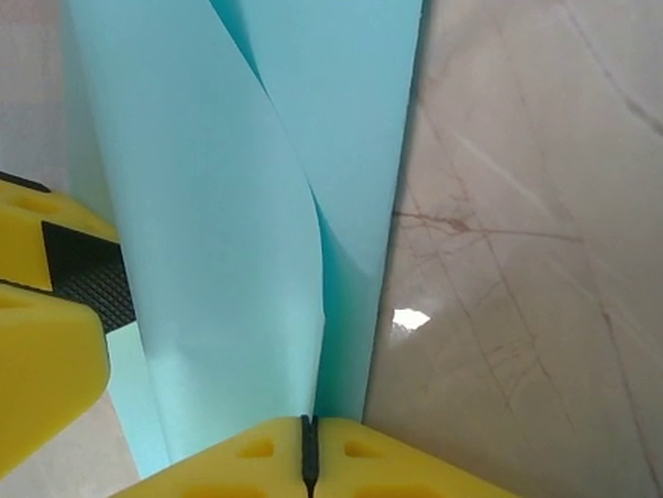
The surface at x=79, y=117 vs the surface at x=504, y=257: is the first one farther from the camera? Write 1 for yes and 0 for no.

1

The surface at x=553, y=105 vs the surface at x=87, y=365: is the first one farther from the camera? Write 1 for yes and 0 for no.

0

The surface at x=108, y=88 vs the surface at x=47, y=76: is the first one farther from the camera? Write 1 for yes and 0 for no.

0

How far back from the lens is the surface at x=266, y=131?

8.6 centimeters.

